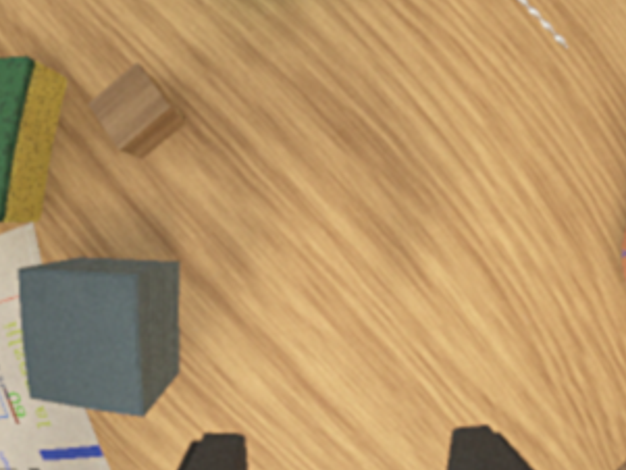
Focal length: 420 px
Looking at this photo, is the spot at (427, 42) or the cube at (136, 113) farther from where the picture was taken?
The spot at (427, 42).
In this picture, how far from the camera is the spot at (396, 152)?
17.0 cm.
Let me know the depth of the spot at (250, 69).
16.7 cm.
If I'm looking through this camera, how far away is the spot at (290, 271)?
17.0 cm.
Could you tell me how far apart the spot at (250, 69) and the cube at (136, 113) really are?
5.2 cm.
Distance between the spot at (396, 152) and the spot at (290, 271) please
6.5 cm.
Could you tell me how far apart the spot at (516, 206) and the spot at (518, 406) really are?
9.4 cm.
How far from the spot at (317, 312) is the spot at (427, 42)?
12.6 cm.
